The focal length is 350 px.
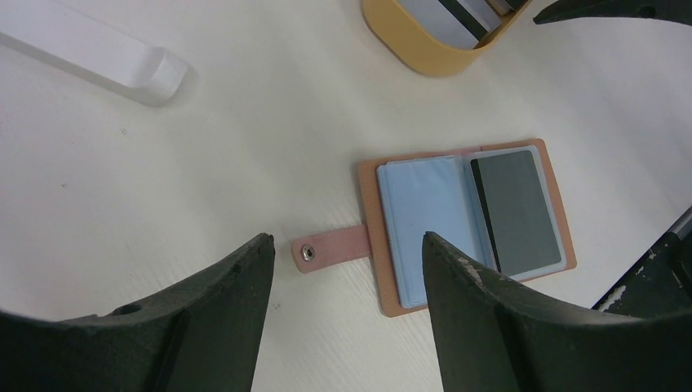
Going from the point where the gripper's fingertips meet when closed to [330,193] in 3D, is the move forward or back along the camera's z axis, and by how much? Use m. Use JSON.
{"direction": "forward", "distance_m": 0.086}

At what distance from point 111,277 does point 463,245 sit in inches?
8.54

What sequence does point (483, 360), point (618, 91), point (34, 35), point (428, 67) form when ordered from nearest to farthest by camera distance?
point (483, 360) → point (34, 35) → point (428, 67) → point (618, 91)

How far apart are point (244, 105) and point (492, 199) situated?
0.182 metres

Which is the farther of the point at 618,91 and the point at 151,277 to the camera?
the point at 618,91

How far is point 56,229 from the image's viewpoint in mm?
194

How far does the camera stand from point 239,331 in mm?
101

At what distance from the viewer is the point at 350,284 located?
0.229 m

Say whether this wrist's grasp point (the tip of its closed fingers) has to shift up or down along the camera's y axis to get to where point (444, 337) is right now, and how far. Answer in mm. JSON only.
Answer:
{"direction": "down", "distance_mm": 26}

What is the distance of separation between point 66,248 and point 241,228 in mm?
94

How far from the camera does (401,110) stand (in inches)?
10.18

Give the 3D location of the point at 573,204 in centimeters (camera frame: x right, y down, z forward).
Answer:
(18.0, 0.6, 28.4)

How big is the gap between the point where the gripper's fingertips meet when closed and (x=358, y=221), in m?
0.088

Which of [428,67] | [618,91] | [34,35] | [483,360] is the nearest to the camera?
[483,360]

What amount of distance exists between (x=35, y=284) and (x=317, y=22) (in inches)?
9.25

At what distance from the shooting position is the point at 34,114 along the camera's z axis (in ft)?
0.657

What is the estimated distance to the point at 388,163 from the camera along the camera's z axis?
23.7 centimetres

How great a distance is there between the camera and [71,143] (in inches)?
7.97

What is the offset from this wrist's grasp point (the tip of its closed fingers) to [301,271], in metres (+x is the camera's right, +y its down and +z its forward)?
(-0.030, 0.028, 0.072)

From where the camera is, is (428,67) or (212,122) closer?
(212,122)

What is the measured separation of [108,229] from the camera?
200 mm

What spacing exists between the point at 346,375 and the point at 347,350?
1.5cm

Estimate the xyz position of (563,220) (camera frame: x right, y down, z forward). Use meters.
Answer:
(0.162, 0.018, 0.268)

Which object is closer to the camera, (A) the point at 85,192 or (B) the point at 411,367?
(A) the point at 85,192

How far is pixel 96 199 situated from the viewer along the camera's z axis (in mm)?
201

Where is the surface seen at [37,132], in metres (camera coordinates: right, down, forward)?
(-0.179, -0.037, 0.199)

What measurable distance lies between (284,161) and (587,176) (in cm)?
24.8
